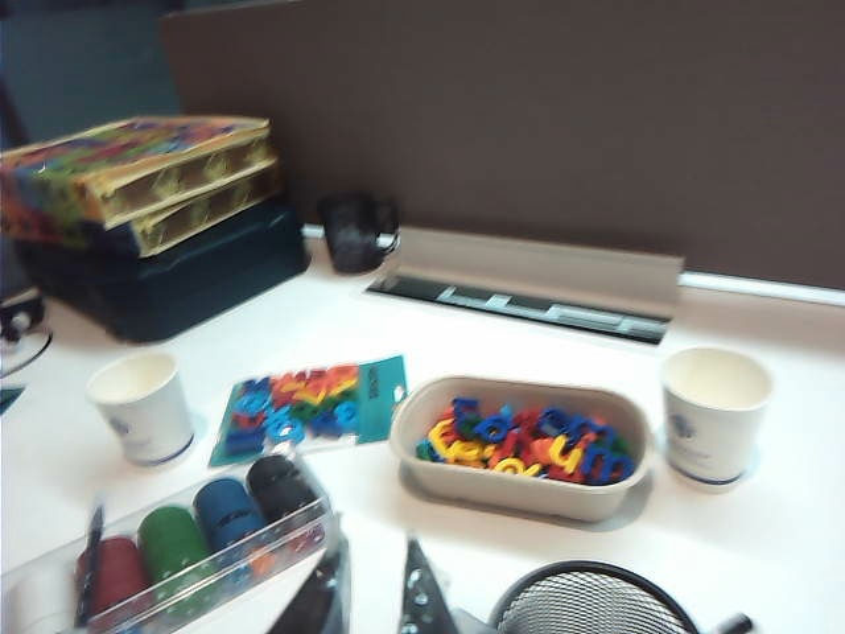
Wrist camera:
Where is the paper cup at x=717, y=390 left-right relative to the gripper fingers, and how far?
8.3 inches to the right
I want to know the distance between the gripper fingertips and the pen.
About 15.2 inches
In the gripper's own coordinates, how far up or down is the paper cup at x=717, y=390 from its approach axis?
7.6 inches down
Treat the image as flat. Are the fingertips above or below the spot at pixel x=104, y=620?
Above
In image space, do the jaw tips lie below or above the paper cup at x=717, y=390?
Below
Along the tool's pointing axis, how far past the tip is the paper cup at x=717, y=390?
About 11.3 inches
